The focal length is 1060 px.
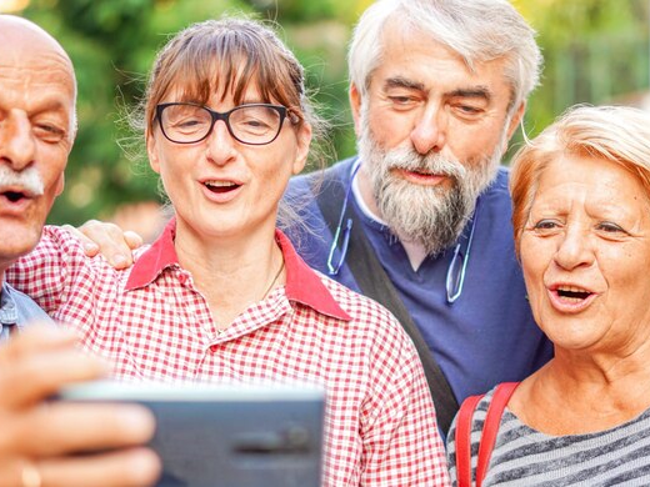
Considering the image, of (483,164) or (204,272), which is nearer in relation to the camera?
(204,272)

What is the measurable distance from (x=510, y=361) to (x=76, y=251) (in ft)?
4.95

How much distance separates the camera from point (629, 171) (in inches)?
121

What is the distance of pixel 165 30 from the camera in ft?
45.5

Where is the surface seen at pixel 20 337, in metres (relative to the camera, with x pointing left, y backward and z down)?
(0.39, -1.36, 0.12)

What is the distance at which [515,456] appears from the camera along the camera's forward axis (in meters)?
3.08

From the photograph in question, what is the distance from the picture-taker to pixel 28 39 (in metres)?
2.52

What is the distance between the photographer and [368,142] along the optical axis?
386 cm

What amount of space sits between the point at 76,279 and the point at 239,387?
1.62 m

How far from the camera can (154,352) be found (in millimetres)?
2801

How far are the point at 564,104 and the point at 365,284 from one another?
99.7ft

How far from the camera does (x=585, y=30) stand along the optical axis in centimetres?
3064

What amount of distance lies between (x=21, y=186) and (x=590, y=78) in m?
34.3

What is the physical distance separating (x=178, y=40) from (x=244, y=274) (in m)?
0.69

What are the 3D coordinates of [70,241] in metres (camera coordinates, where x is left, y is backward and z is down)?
(0.75, -3.09, -0.01)

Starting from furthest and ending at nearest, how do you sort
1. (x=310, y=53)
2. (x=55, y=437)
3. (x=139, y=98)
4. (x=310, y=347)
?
1. (x=310, y=53)
2. (x=139, y=98)
3. (x=310, y=347)
4. (x=55, y=437)

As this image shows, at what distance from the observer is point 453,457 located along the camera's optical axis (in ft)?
10.5

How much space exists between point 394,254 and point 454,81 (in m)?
0.64

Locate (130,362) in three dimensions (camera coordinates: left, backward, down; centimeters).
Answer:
(51, -277, 31)

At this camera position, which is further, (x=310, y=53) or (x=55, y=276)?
(x=310, y=53)

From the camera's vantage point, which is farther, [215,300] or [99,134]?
[99,134]

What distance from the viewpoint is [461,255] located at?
3.77 meters

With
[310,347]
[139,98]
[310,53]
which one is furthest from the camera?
[310,53]
